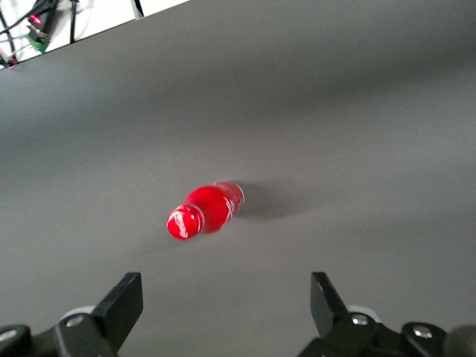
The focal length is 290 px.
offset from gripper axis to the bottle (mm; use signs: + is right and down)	-21, -10
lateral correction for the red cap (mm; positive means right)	-37
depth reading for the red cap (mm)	239
